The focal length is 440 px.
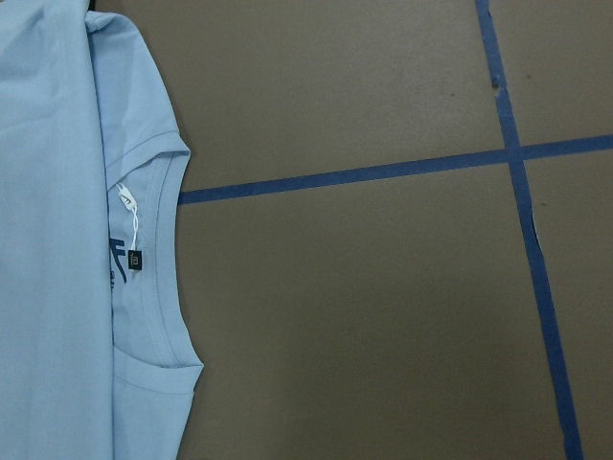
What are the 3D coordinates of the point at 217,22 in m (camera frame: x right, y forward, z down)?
(-0.071, 0.351, -0.164)

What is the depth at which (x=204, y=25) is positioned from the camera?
0.352 m

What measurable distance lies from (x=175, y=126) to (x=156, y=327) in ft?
0.482

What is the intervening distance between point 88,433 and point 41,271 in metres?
0.116

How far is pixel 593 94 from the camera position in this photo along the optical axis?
31.0cm

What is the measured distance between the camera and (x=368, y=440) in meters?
0.272

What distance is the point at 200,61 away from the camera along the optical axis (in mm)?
344

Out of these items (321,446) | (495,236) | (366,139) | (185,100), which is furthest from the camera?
(185,100)

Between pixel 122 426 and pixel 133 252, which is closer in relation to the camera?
pixel 122 426

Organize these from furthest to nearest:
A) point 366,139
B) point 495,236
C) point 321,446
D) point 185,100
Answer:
point 185,100, point 366,139, point 495,236, point 321,446

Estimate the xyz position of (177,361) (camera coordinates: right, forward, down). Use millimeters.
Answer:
(-85, 290, 87)

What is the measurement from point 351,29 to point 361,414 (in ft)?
0.906

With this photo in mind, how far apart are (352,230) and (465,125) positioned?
111 mm

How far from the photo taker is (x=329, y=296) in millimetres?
294

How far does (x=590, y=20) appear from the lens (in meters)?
0.324

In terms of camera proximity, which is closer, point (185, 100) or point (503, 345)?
point (503, 345)

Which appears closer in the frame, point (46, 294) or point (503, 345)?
point (503, 345)

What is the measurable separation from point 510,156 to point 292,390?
0.215m

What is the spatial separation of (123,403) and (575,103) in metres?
0.368

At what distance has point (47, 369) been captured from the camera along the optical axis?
0.968 ft

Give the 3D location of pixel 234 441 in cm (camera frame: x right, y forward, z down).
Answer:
(-4.6, 27.7, 13.3)

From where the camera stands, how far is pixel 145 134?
33.3 cm

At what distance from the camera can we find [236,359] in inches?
11.37
